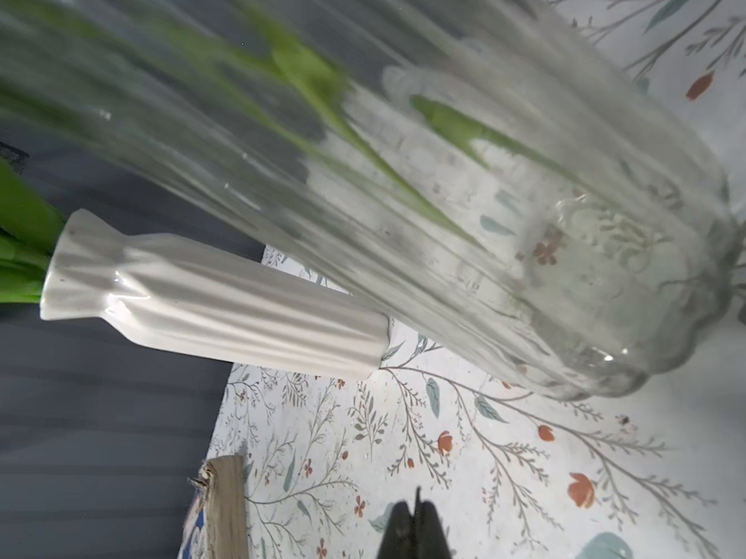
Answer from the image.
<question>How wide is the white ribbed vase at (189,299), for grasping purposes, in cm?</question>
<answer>Roughly 5.6 cm.</answer>
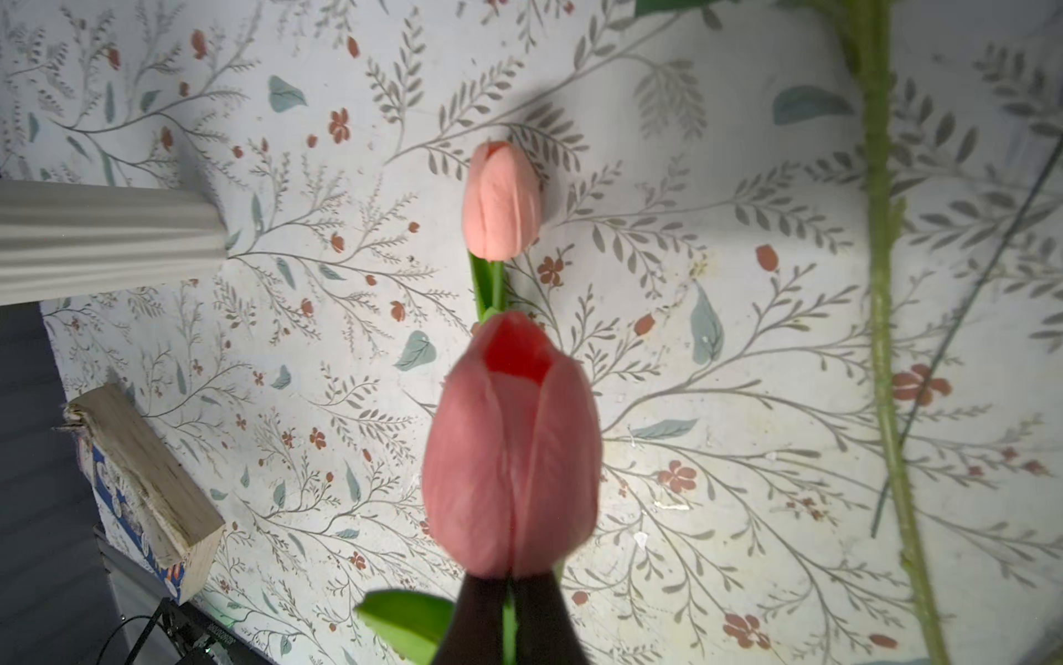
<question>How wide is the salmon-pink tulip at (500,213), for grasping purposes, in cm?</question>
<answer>Roughly 2.9 cm.</answer>
